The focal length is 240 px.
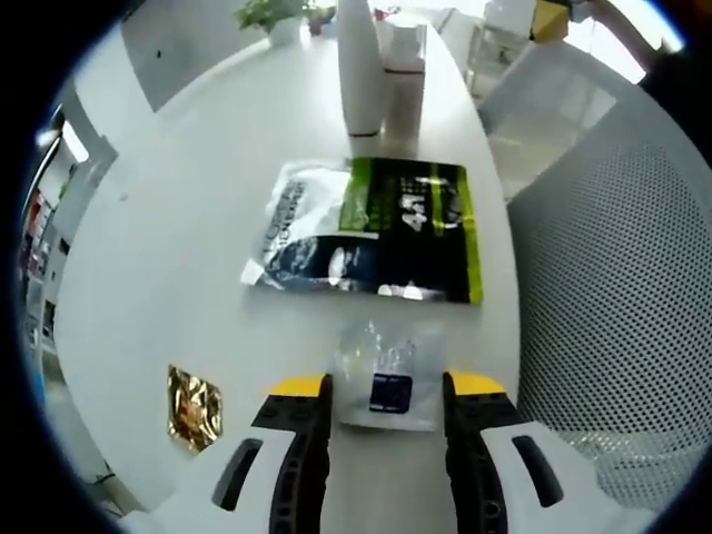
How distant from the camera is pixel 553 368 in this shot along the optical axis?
112 mm

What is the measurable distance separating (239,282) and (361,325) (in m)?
0.09

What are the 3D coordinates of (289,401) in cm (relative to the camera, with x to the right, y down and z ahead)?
(-3.5, 5.0, 7.8)

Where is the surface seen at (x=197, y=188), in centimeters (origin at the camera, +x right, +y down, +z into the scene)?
(-19.9, -9.4, 19.0)

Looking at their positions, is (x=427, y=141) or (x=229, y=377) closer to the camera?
(x=229, y=377)

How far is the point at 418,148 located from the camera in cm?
19.0

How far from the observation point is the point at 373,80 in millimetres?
114

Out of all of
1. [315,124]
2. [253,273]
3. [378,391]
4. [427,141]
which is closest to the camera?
[378,391]

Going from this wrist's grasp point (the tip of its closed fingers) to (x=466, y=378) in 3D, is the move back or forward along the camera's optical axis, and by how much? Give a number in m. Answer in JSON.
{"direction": "back", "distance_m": 0.032}

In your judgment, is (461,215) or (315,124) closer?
(461,215)

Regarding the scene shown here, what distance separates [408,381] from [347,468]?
0.218ft

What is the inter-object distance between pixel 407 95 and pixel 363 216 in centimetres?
9.4

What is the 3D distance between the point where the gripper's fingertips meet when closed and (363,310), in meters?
0.03

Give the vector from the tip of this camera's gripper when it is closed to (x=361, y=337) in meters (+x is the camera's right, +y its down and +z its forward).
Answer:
(-0.007, -0.014, 0.007)

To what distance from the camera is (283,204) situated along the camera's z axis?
167 mm

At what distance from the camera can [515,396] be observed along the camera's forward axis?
0.371 ft

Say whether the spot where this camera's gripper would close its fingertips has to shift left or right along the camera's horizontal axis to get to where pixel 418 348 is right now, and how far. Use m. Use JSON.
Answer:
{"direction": "right", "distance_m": 0.025}

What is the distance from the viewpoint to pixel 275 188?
17.7cm

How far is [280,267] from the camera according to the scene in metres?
0.15

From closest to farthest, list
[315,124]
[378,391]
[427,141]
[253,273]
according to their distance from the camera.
[378,391] → [253,273] → [427,141] → [315,124]

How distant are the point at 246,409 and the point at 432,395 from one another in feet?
0.38

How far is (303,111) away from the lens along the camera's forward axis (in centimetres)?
23.0

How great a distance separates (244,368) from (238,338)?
0.067ft

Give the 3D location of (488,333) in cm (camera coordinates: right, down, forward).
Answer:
(6.7, 3.6, 12.9)

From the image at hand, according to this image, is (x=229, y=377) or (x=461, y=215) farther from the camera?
(x=461, y=215)

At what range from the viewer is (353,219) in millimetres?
158

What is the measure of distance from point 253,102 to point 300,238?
1.014 ft
